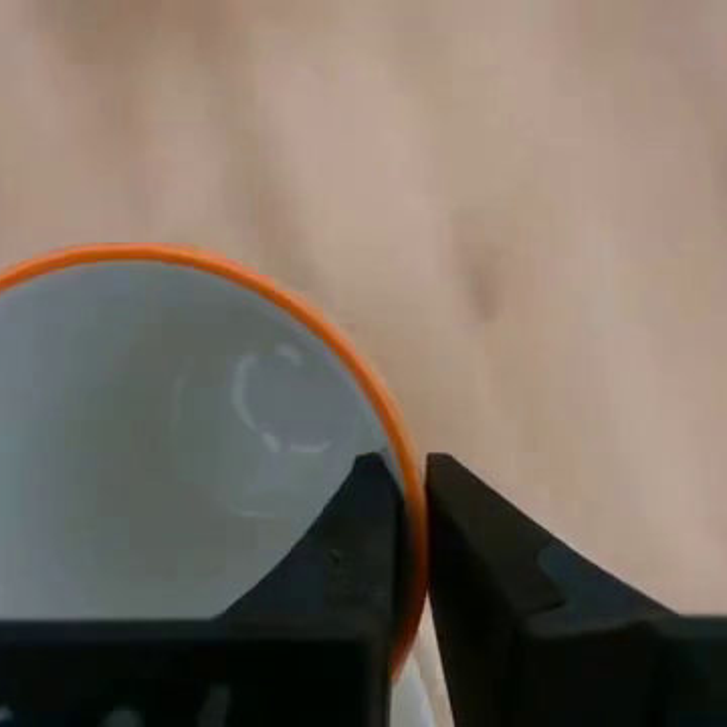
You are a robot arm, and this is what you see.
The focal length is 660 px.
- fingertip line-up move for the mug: Left 5.2 centimeters / up 0.3 centimeters
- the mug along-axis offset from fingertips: 2.2 centimeters
